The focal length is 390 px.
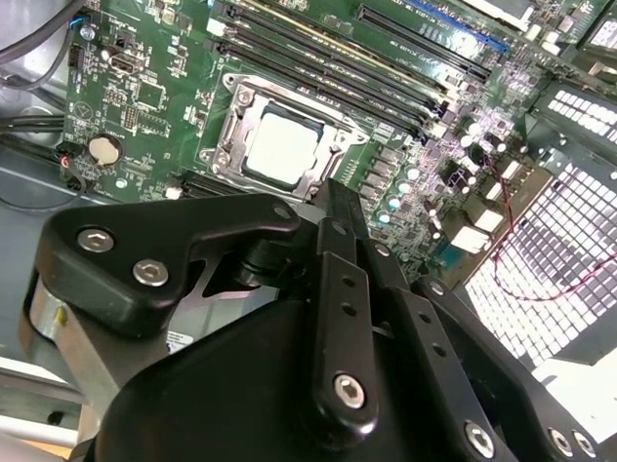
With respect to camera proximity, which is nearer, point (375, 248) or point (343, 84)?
point (375, 248)

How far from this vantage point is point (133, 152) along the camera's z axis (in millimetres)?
273

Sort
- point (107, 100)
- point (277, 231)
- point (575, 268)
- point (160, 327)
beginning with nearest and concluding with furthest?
point (160, 327)
point (277, 231)
point (575, 268)
point (107, 100)

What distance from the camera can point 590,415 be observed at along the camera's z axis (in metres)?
0.490

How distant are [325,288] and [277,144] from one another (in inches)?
7.55

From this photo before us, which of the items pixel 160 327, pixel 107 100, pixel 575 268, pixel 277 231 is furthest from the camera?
pixel 107 100

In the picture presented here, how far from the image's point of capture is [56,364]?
81mm

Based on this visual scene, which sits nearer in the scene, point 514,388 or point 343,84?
point 514,388

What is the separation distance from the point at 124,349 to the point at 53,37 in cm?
26.2

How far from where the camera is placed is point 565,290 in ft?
0.653

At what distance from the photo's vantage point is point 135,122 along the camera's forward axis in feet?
0.857

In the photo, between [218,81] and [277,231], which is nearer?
[277,231]

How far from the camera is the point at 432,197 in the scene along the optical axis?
0.294 metres

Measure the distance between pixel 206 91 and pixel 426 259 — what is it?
0.216 meters

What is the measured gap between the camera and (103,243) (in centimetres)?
7.3

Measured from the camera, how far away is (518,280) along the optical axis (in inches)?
9.63

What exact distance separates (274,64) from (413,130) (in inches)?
3.98

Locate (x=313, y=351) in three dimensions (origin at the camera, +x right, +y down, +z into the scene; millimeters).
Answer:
(1, 21, 69)

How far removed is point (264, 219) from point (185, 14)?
18.4cm

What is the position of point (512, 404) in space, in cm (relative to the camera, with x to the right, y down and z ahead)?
(4.7, 4.0, 8.9)

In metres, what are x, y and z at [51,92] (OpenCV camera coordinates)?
(-0.181, -0.098, 0.267)

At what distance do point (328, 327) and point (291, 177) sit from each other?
21.1 cm

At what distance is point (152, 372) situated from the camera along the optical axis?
0.202ft
